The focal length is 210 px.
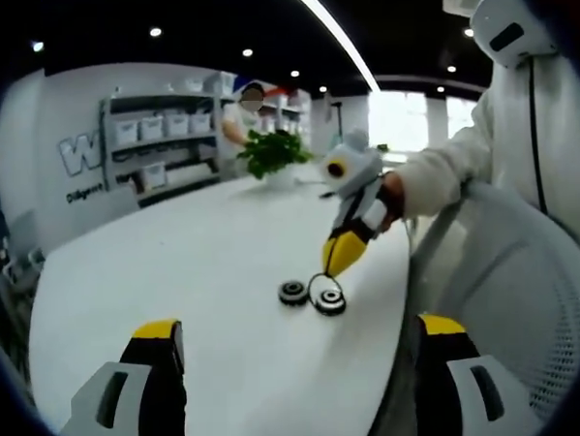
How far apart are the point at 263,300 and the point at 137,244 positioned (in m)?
0.476

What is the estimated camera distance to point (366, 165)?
23.8cm

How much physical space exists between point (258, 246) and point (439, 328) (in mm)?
411

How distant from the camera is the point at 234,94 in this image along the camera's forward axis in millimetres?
3069

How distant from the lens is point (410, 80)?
3.585 m

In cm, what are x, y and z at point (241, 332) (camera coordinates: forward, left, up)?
(22.8, 6.3, -14.5)

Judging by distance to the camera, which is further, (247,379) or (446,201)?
(446,201)

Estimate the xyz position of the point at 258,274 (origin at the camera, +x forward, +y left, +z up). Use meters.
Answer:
(0.353, 0.057, -0.100)

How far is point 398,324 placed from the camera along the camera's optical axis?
0.215m

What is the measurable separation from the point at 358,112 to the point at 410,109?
138.4 cm

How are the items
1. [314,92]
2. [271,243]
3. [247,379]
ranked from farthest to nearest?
[314,92] > [271,243] > [247,379]

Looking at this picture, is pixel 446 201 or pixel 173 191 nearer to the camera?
pixel 446 201

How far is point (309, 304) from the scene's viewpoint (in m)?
0.273

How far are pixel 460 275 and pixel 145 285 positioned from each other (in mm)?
536

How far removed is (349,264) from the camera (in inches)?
7.86

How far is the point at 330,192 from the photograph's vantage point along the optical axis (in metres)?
0.871

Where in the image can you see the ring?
(319, 284)

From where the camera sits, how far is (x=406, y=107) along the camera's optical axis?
403.0 cm

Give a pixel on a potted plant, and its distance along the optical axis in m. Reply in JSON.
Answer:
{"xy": [271, 151], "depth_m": 0.897}
